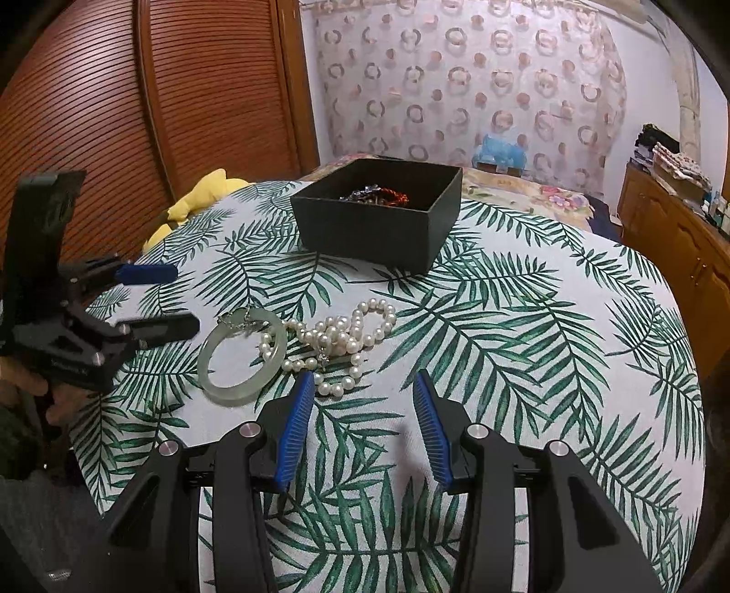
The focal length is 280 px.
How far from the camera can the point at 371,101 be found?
175.7 centimetres

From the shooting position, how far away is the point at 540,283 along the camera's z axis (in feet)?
0.663

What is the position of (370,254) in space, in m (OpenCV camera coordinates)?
(0.006, -0.045, 0.234)

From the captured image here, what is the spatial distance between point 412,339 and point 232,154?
1.171 metres

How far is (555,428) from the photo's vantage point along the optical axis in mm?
119

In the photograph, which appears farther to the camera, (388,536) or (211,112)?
(211,112)

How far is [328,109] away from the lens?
1.926 m

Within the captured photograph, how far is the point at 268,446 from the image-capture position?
0.244 feet

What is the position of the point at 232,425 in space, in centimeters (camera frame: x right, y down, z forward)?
(-7.8, 7.0, 14.4)

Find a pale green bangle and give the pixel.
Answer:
[243, 360]

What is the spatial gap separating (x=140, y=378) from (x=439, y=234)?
10.99 inches

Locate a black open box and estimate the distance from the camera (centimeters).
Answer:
[378,214], 20.1 centimeters

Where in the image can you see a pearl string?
(337, 337)

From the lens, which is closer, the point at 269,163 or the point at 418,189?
the point at 418,189

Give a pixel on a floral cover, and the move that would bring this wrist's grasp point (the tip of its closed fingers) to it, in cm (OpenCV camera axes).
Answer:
(524, 187), offset (76.2, -60.7, 95.4)

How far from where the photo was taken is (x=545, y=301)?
0.187 metres

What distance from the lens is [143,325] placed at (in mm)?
121

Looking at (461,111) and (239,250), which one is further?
(461,111)

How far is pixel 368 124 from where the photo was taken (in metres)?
1.900

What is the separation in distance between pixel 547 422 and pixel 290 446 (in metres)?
0.135

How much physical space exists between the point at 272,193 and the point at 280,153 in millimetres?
1008
